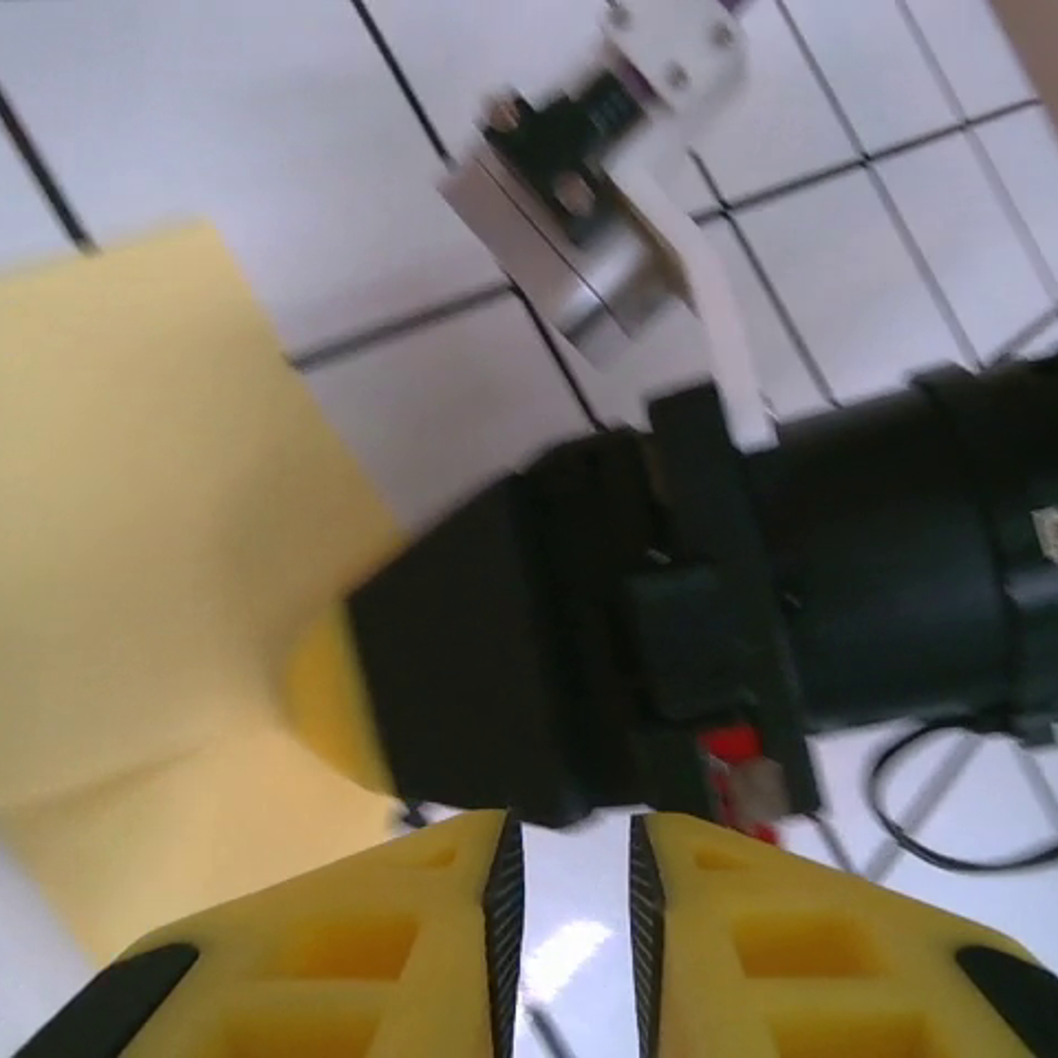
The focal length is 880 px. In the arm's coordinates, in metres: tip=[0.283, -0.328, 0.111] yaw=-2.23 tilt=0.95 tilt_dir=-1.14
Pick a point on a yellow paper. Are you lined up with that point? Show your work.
Yellow paper: pixel (120, 505)
Spot straight below the gripper: (299, 848)
Error right in the picture ≈ -0.043 m
Error up in the picture ≈ 0.064 m
Picture right, in the arm's axes = (cos(yaw), sin(yaw)) = (cos(-2.23), sin(-2.23)) = (-0.612, -0.790)
Picture up, in the arm's axes = (-sin(yaw), cos(yaw)) = (0.790, -0.612)
Move = error right × picture right + error up × picture up = -0.043 × (-0.612, -0.790) + 0.064 × (0.790, -0.612) = (0.077, -0.005) m
New position = tip + move = (0.283, -0.328) + (0.077, -0.005) = (0.360, -0.333) m
Length of the move = √(0.077² + (-0.005)²) = 0.077 m
Lined up (within 0.02 m)? 0.077 ≥ 0.02, so no
